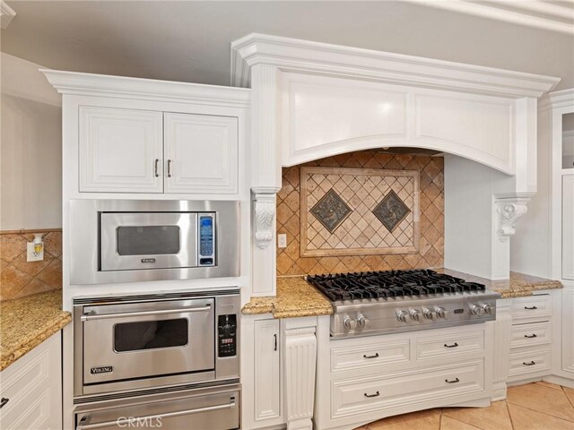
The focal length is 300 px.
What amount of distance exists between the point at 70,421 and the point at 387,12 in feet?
8.81

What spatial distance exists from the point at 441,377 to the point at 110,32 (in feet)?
9.58

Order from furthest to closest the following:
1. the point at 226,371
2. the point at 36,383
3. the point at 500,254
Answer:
the point at 500,254
the point at 226,371
the point at 36,383

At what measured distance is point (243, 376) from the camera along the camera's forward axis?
184cm

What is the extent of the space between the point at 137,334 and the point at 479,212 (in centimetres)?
273

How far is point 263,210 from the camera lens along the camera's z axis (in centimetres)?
184

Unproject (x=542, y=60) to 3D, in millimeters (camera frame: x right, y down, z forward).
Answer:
(1677, -1017, 2004)

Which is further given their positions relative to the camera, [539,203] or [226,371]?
[539,203]

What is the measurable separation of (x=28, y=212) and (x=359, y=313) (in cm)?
217

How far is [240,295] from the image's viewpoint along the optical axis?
6.05ft

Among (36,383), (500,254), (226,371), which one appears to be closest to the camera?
(36,383)

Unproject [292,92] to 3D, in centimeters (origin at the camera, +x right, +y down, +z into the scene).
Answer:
(4, -75, 188)

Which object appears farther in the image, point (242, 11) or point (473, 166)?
point (473, 166)

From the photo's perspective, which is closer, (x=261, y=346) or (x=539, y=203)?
(x=261, y=346)

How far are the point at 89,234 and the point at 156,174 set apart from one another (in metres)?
0.47

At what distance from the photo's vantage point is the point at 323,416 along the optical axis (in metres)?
1.84

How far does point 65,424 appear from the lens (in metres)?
1.63

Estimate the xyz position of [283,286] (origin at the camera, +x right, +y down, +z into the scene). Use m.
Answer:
(-0.02, 0.53, 2.25)

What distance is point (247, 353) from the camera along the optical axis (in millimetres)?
1840

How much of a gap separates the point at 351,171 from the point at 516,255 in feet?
5.69

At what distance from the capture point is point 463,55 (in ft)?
6.35

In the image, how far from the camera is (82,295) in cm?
166

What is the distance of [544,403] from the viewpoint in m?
2.21
